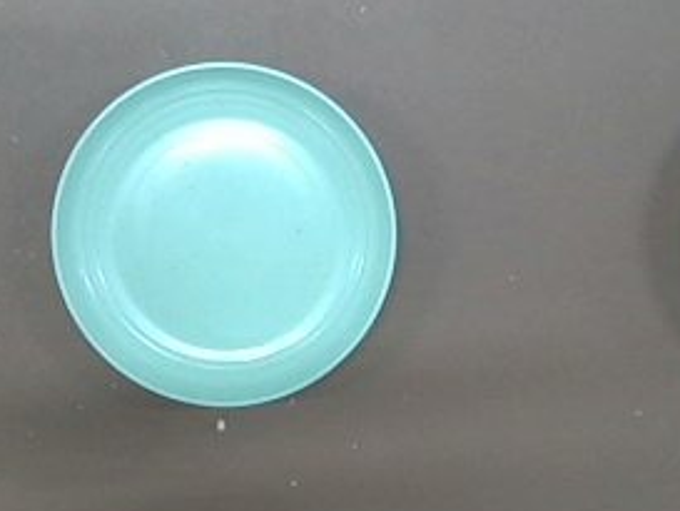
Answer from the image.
[request] What distance is the spot at (399, 178) from the camera at?
[reply] Roughly 58.0 centimetres.
[request] Give the depth of the spot at (26, 439) relative to the camera.
[reply] Roughly 57.5 centimetres.
[request] The spot at (429, 228) to the spot at (158, 56), how far?
[reply] Roughly 19.0 centimetres.
[request] Camera-to-spot at (429, 228) range?
[reply] Roughly 58.5 centimetres.
[request] Distance of the spot at (439, 432) from the lens?
[reply] Roughly 59.8 centimetres.
[request] Straight-line distance, the spot at (26, 439) to the spot at (399, 178)?
[reply] Roughly 27.7 centimetres.
